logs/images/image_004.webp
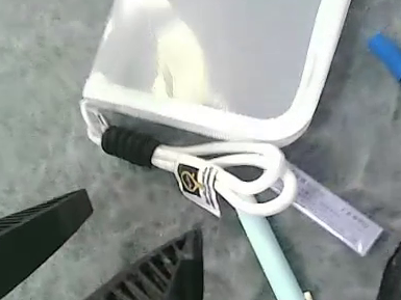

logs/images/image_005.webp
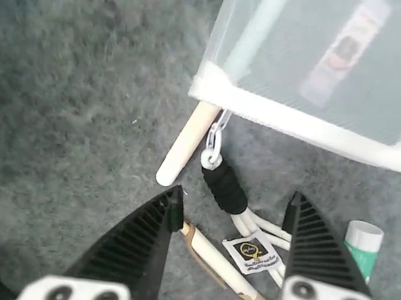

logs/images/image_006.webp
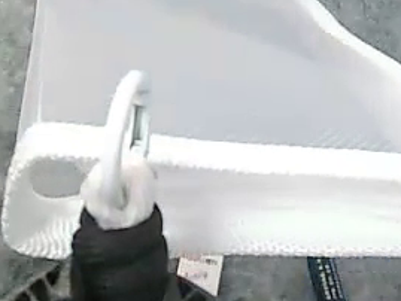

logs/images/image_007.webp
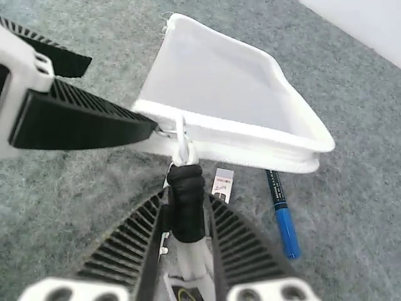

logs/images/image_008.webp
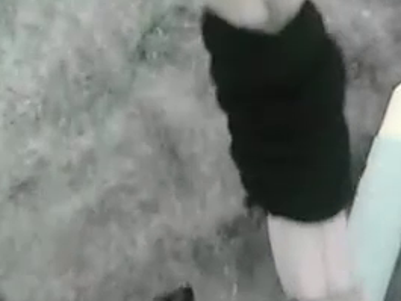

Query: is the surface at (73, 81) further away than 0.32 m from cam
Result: no
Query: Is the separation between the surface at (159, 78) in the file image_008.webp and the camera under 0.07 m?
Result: no
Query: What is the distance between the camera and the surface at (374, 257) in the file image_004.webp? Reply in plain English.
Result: About 0.211 m from the camera.
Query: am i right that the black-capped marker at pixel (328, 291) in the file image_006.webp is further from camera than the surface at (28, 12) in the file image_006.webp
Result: no
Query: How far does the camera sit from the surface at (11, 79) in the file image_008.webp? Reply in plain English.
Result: Roughly 0.154 m from the viewpoint.
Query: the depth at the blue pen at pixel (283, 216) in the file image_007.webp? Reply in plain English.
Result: About 0.243 m from the camera.
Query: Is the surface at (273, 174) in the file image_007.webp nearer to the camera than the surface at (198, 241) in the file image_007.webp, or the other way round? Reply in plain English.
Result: The surface at (198, 241) in the file image_007.webp, I think.
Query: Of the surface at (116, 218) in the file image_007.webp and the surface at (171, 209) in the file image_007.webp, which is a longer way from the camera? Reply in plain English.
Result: I'd go with the surface at (116, 218) in the file image_007.webp.
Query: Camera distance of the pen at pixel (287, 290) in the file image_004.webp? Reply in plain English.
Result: About 0.217 m.
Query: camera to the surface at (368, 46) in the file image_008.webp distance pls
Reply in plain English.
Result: I'd estimate 0.150 m.
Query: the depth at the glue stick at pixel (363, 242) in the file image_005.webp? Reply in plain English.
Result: The glue stick at pixel (363, 242) in the file image_005.webp sits about 0.174 m away.
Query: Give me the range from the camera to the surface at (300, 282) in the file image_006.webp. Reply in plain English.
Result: About 0.265 m from the camera.
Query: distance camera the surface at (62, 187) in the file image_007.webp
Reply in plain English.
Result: The depth is 0.238 m.
